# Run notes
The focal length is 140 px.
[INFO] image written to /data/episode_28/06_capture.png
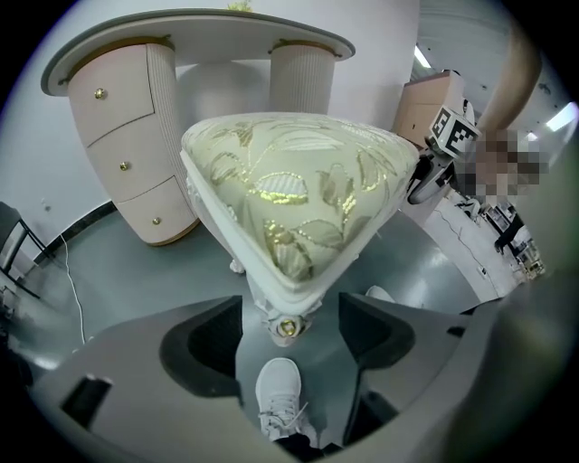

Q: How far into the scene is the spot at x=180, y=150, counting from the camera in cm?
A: About 38.3 centimetres
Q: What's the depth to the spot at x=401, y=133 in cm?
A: About 95.5 centimetres
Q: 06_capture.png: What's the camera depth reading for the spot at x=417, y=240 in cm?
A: About 57.7 centimetres
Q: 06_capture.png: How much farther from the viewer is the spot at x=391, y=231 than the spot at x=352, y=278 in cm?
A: About 16.5 centimetres
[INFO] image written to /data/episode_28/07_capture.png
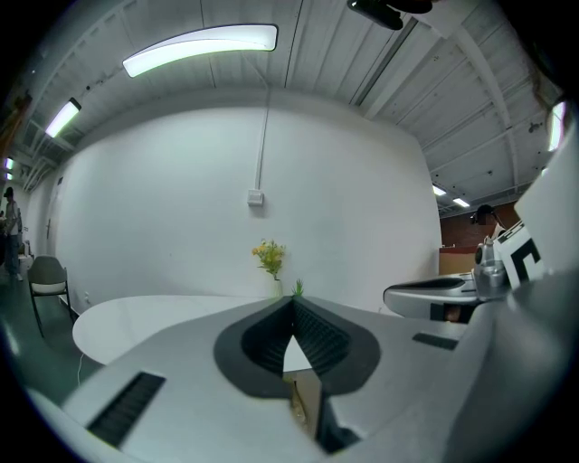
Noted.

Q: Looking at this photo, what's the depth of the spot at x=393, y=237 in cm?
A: About 91.4 centimetres
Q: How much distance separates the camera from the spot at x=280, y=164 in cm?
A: About 84.7 centimetres
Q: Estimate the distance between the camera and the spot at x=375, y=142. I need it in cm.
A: About 103.8 centimetres
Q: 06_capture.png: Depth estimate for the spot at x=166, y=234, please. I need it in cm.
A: About 44.8 centimetres
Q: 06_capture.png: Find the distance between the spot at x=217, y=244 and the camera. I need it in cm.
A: About 49.5 centimetres
